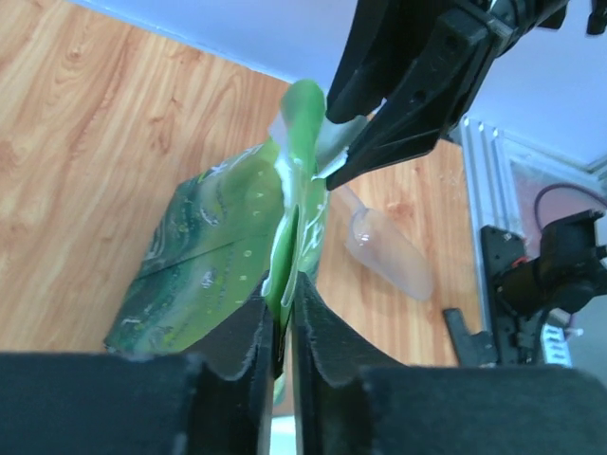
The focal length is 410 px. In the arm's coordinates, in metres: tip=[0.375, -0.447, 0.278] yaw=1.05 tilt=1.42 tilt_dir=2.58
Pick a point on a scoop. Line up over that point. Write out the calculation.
Scoop: at (379, 246)
Where the gripper would land: (203, 389)
Gap right in the picture ~ 0.196 m
Gap up in the picture ~ 0.176 m
Picture right, in the arm's axes = (cos(yaw), sin(yaw)) = (cos(1.05), sin(1.05)) = (0.498, 0.867)
Picture up, in the arm's axes = (-sin(yaw), cos(yaw)) = (-0.867, 0.498)
Move = gap right * picture right + gap up * picture up = 0.196 * (0.498, 0.867) + 0.176 * (-0.867, 0.498) = (-0.055, 0.258) m
Target = tip + move = (0.375, -0.447) + (-0.055, 0.258) = (0.320, -0.189) m
Length of the move = sqrt((-0.055)**2 + 0.258**2) = 0.264 m
Lined up to begin with (within 0.02 m)? 0.264 >= 0.02, so no
